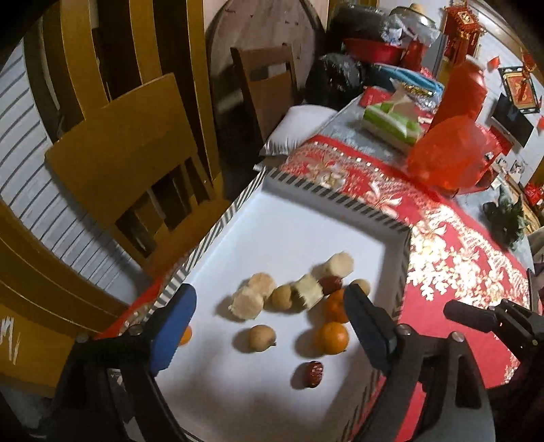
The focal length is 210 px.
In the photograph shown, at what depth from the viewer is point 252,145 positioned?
80.6cm

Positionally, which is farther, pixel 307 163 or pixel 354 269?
pixel 307 163

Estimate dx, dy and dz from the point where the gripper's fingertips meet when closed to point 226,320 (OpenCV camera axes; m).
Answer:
(-0.046, 0.061, 0.071)

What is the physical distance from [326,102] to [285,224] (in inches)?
32.89

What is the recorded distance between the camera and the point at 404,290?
0.607 feet

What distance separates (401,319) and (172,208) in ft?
2.74

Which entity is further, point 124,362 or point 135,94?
point 135,94

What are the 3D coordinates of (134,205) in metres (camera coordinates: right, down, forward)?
(-0.423, -0.071, 0.549)

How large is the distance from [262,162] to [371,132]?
46.5cm

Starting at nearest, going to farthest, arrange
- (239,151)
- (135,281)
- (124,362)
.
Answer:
(124,362), (135,281), (239,151)

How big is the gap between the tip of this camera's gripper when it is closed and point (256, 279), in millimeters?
86

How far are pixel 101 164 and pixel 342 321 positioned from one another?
548 millimetres

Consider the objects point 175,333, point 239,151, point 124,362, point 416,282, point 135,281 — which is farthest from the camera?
point 239,151

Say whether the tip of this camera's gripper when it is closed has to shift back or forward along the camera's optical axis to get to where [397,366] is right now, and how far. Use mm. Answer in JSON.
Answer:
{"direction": "back", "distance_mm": 81}

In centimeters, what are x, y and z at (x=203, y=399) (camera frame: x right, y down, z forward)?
(-6.7, 17.1, 14.9)

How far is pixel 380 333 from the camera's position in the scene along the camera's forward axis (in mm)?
68

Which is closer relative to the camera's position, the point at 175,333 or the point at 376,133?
the point at 175,333

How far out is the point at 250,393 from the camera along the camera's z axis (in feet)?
0.52

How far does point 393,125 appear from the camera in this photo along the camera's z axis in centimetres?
38.8

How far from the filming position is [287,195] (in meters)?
0.30

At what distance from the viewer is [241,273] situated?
0.23 m

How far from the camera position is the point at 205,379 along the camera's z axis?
6.41 inches

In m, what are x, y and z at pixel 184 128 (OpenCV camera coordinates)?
(-0.245, -0.289, 0.514)

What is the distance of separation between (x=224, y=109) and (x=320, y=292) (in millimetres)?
766

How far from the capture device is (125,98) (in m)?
0.33

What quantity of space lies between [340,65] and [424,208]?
75.7cm

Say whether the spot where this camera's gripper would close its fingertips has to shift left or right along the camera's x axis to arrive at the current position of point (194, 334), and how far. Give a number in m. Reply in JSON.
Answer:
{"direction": "left", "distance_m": 0.079}
